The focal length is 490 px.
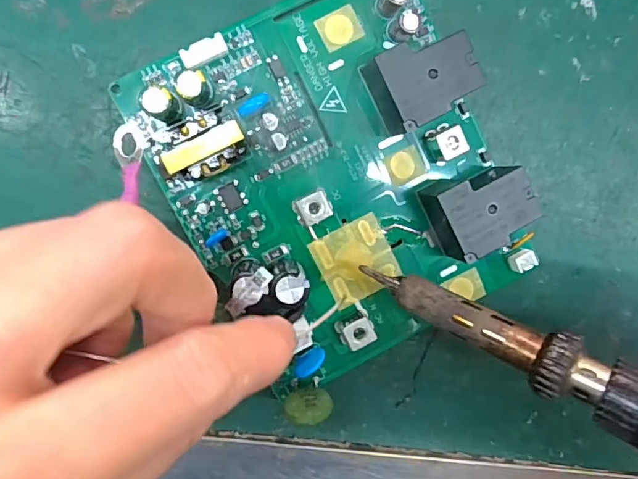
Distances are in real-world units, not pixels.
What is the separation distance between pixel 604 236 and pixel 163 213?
0.17 metres

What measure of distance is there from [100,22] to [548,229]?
182 millimetres

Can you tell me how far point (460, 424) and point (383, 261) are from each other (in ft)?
0.25

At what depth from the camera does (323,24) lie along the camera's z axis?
169 millimetres

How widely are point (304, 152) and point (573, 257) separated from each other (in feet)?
0.38

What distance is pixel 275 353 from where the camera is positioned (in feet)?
0.39

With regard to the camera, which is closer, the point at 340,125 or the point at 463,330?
the point at 463,330

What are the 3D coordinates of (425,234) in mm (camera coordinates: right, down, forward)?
(40, -2, 184)

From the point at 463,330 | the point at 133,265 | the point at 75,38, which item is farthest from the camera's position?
the point at 75,38

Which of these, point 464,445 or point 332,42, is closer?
point 332,42

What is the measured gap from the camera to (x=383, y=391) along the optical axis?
0.642 feet

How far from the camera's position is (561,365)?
124 millimetres

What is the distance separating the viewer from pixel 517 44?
0.18 meters

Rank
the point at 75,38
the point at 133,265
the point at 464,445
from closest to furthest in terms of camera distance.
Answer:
the point at 133,265, the point at 75,38, the point at 464,445

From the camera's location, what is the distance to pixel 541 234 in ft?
0.64

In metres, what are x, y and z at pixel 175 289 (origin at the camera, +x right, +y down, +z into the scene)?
(-0.029, 0.010, 0.099)

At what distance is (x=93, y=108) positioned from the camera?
167 mm

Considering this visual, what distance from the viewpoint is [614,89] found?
7.46 inches

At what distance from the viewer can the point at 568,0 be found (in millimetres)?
183

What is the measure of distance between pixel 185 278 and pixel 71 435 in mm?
34

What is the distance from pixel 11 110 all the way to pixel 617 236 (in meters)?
0.23

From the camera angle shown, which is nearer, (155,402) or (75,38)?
(155,402)

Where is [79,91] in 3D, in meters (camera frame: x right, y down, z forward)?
(-0.081, -0.050, 0.166)
